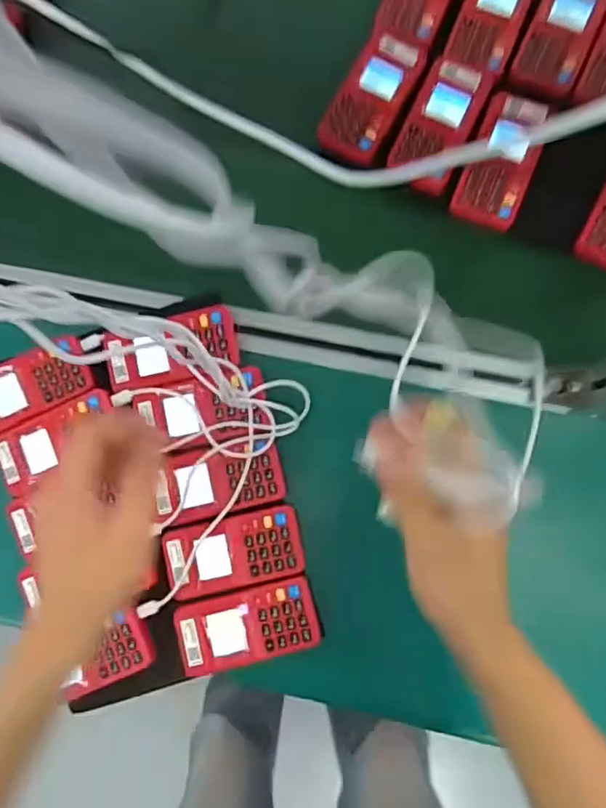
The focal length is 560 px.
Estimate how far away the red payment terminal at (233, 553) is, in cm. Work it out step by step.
Opposite edges: (165, 570), (300, 536)
Actual span ~ 12.7 cm
Apparent span = sqrt((300 - 165)**2 + (570 - 536)**2) = 139 px
Distance from the camera = focal length * actual span / apparent span = 560 * 12.7 / 139 = 51.2 cm
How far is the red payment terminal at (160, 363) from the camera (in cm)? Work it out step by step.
Opposite edges: (106, 367), (236, 330)
Actual span ~ 12.7 cm
Apparent span = sqrt((236 - 106)**2 + (367 - 330)**2) = 135 px
Distance from the camera = focal length * actual span / apparent span = 560 * 12.7 / 135 = 52.7 cm
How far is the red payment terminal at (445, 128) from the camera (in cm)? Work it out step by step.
Opposite edges: (468, 66), (412, 186)
Actual span ~ 12.6 cm
Apparent span = sqrt((468 - 412)**2 + (186 - 66)**2) = 132 px
Distance from the camera = focal length * actual span / apparent span = 560 * 12.6 / 132 = 53.5 cm
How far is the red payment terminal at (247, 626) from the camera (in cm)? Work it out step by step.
Opposite edges: (178, 647), (317, 612)
Actual span ~ 12.8 cm
Apparent span = sqrt((317 - 178)**2 + (647 - 612)**2) = 143 px
Distance from the camera = focal length * actual span / apparent span = 560 * 12.8 / 143 = 50.1 cm
